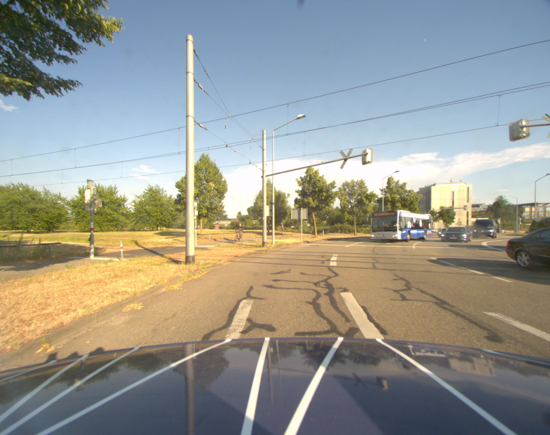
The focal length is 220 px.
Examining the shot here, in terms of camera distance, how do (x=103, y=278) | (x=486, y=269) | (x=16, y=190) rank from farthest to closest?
(x=16, y=190), (x=486, y=269), (x=103, y=278)

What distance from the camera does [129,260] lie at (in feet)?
33.9

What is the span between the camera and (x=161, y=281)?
5.92 metres

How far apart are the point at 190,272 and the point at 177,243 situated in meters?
13.7

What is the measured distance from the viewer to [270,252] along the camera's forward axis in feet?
45.9

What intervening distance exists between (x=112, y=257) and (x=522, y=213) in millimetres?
90135

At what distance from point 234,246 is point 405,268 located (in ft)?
39.8

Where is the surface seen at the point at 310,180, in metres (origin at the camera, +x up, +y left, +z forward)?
(4.49, -4.32, 27.26)

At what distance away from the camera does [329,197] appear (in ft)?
85.9

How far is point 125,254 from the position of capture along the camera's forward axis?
527 inches

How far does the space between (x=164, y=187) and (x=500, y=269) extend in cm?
5118

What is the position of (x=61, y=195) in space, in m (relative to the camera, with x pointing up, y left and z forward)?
(3.99, 39.13, 38.56)

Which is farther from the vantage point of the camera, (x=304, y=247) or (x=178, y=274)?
(x=304, y=247)

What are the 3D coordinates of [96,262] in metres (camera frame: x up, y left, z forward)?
(-2.12, 8.37, 9.76)

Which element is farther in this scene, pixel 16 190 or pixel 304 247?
pixel 16 190

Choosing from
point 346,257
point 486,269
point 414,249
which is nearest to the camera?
point 486,269

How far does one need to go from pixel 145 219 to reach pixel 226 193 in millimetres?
28248

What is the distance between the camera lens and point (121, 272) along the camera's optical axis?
23.8 feet

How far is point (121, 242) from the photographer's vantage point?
2200 centimetres

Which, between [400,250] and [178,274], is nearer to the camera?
[178,274]

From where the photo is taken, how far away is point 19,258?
935 centimetres

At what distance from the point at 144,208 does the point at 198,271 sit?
4278 cm

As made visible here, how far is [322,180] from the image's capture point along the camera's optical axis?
2819 centimetres
